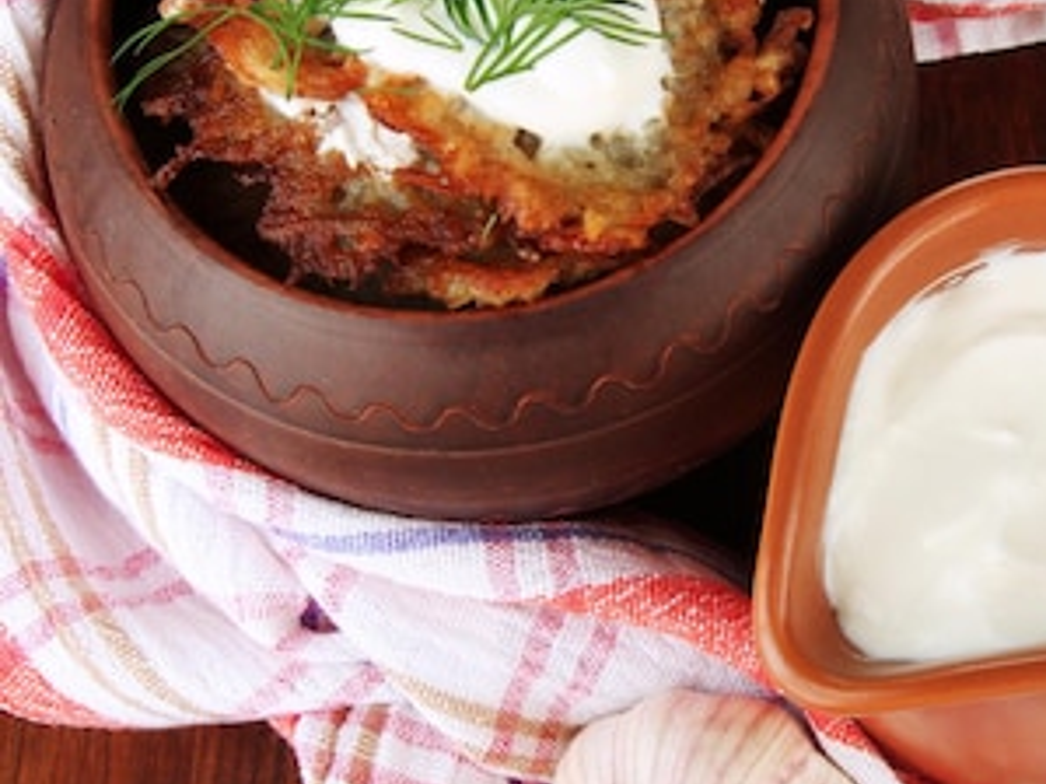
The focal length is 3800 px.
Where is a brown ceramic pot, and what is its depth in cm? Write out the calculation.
Pixel: (533, 362)
Edge pixels: (92, 299), (911, 138)
Size in the image = √((911 − 92)² + (299 − 138)²) = 835 px
Physical size ≈ 13.8 cm
Distance = focal length × physical size ÷ size in the image = 3800 × 13.8 ÷ 835 = 62.8 cm
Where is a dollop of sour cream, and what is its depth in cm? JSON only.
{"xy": [1037, 456], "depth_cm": 60.7}
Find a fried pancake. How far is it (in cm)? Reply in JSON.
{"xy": [446, 145], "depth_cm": 61.1}
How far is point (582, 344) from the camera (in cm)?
61.7
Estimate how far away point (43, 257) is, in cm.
66.5
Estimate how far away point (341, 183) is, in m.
0.622
